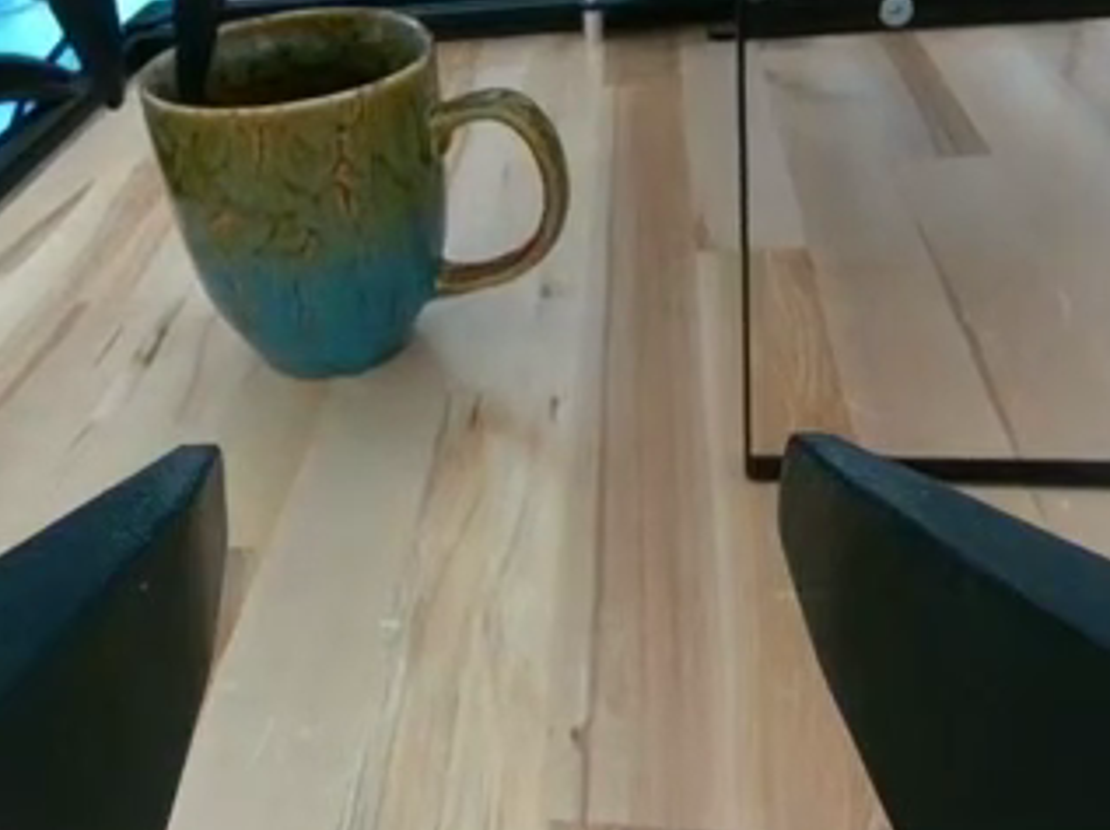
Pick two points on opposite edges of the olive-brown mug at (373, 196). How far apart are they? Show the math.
Actual span ≈ 11.7 cm
Edge pixels: (279, 16), (428, 301)
Span in the image = √((428 − 279)² + (301 − 16)²) = 322 px
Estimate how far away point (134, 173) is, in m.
0.625
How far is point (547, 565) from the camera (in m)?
0.327
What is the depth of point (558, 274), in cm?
47.3
